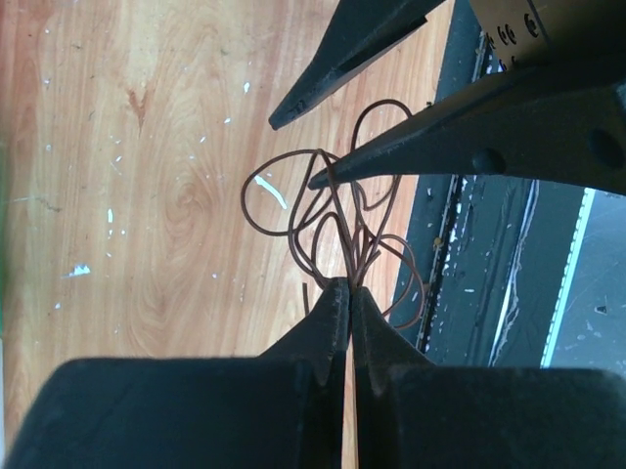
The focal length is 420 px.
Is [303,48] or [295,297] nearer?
[303,48]

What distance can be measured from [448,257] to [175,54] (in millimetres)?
250

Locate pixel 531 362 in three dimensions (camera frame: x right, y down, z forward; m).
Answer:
(0.200, 0.117, 0.367)

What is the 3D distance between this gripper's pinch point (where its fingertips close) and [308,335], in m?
0.056

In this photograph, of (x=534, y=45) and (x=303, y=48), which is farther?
(x=303, y=48)

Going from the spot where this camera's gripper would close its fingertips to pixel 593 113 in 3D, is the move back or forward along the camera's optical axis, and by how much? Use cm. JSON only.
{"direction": "back", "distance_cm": 8.4}

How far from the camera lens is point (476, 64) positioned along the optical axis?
0.322 meters

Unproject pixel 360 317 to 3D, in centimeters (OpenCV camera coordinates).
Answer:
(1.2, 2.1, 10.7)

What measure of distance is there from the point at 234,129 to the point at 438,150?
0.701 ft

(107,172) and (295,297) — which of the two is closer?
(107,172)

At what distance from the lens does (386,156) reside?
0.125 m

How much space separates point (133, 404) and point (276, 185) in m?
0.278

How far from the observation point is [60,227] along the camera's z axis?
0.289 m

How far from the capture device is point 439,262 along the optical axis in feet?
1.122

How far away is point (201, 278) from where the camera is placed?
1.017 feet

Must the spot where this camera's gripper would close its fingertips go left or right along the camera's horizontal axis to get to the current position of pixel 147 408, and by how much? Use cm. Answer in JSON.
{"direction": "left", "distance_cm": 2.6}

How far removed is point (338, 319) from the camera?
106mm

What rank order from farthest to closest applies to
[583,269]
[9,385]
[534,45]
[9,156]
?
[583,269], [9,385], [9,156], [534,45]

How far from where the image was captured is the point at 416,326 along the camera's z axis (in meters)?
0.353

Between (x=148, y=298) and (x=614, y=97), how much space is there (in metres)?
0.302

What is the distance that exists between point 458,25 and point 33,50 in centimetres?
28.7

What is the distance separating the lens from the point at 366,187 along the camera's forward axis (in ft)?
1.045

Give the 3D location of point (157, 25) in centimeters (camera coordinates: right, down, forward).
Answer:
(-9.8, -13.3, 27.9)

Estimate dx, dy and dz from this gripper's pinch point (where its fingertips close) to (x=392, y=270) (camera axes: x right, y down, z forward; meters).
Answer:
(0.051, 0.008, 0.185)

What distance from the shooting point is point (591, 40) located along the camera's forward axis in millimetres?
79

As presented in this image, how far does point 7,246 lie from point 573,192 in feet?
1.402

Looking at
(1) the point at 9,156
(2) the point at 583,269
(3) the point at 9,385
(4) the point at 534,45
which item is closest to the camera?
(4) the point at 534,45
